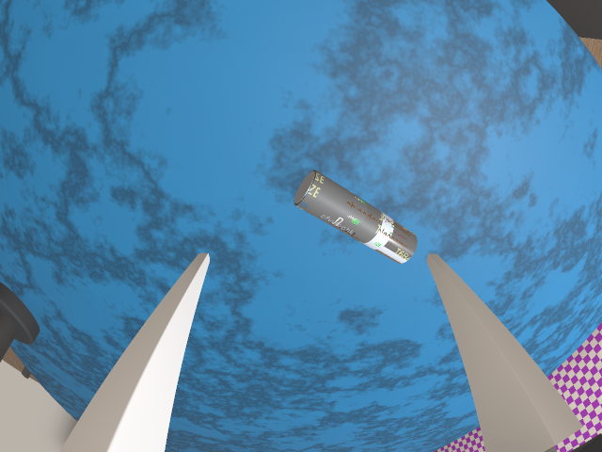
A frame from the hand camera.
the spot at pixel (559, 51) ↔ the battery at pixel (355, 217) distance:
16.3 centimetres
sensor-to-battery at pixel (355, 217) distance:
12.1 centimetres
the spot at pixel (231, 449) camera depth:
39.5 centimetres
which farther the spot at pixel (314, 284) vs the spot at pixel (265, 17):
The spot at pixel (314, 284)
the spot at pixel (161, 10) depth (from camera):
8.5 centimetres
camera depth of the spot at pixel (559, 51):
8.8 centimetres
